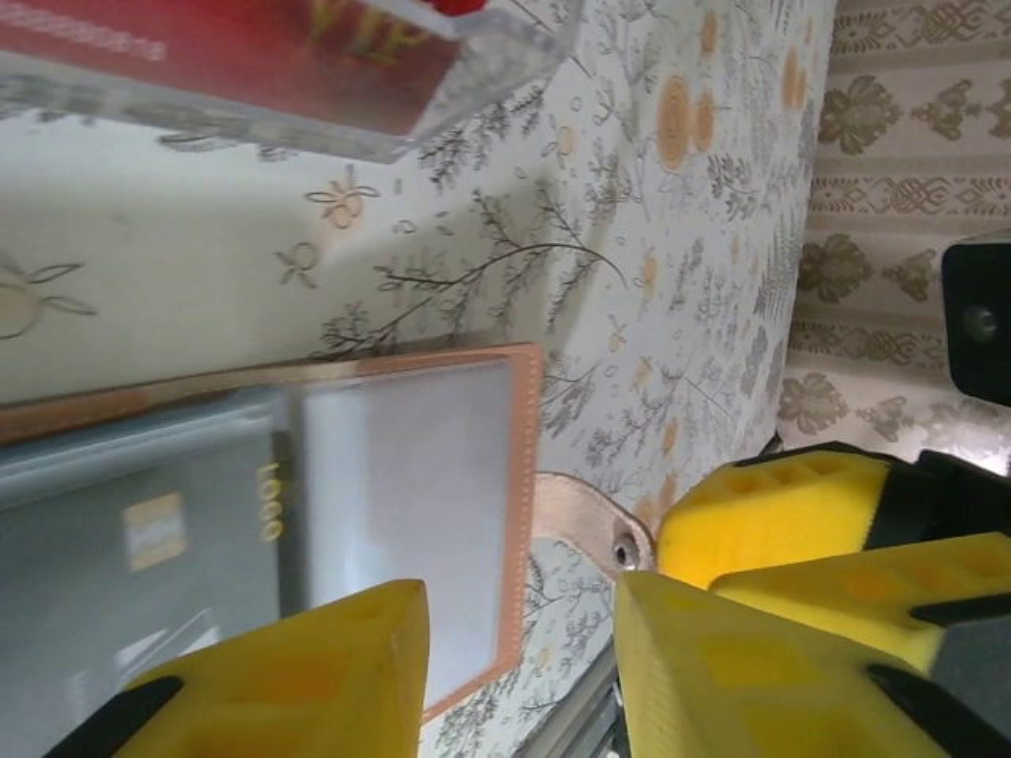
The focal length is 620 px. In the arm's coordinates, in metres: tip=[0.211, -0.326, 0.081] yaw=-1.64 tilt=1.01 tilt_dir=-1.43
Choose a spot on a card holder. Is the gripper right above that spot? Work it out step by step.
Card holder: pixel (403, 474)
Where the gripper would land: (297, 518)
Offset right in the picture ~ 0.030 m
Offset up in the picture ~ -0.003 m
Picture right, in the arm's axes = (cos(yaw), sin(yaw)) = (cos(-1.64), sin(-1.64)) = (-0.069, -0.998)
Picture up, in the arm's axes = (-sin(yaw), cos(yaw)) = (0.998, -0.069)
Move = offset right * picture right + offset up * picture up = 0.030 * (-0.069, -0.998) + (-0.003) * (0.998, -0.069) = (-0.005, -0.030) m
Goal = tip + move = (0.211, -0.326) + (-0.005, -0.030) = (0.206, -0.356) m
Length of the move = sqrt((-0.005)**2 + (-0.030)**2) = 0.030 m
Lined up (within 0.02 m)? 0.030 >= 0.02, so no
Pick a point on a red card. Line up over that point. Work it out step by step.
Red card: pixel (237, 56)
Where the gripper would land: (297, 518)
Offset right in the picture ~ -0.005 m
Offset up in the picture ~ 0.082 m
Picture right, in the arm's axes = (cos(yaw), sin(yaw)) = (cos(-1.64), sin(-1.64)) = (-0.069, -0.998)
Picture up, in the arm's axes = (-sin(yaw), cos(yaw)) = (0.998, -0.069)
Move = offset right * picture right + offset up * picture up = -0.005 * (-0.069, -0.998) + 0.082 * (0.998, -0.069) = (0.082, -0.001) m
Goal = tip + move = (0.211, -0.326) + (0.082, -0.001) = (0.293, -0.327) m
Length of the move = sqrt(0.082**2 + (-0.001)**2) = 0.082 m
Lined up before the move (within 0.02 m)? 0.082 >= 0.02, so no
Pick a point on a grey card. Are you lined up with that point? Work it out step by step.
Grey card: pixel (142, 521)
Where the gripper would land: (297, 518)
Offset right in the picture ~ -0.028 m
Offset up in the picture ~ 0.013 m
Picture right, in the arm's axes = (cos(yaw), sin(yaw)) = (cos(-1.64), sin(-1.64)) = (-0.069, -0.998)
Picture up, in the arm's axes = (-sin(yaw), cos(yaw)) = (0.998, -0.069)
Move = offset right * picture right + offset up * picture up = -0.028 * (-0.069, -0.998) + 0.013 * (0.998, -0.069) = (0.015, 0.027) m
Goal = tip + move = (0.211, -0.326) + (0.015, 0.027) = (0.226, -0.299) m
Length of the move = sqrt(0.015**2 + 0.027**2) = 0.031 m
Lined up (within 0.02 m)? 0.031 >= 0.02, so no
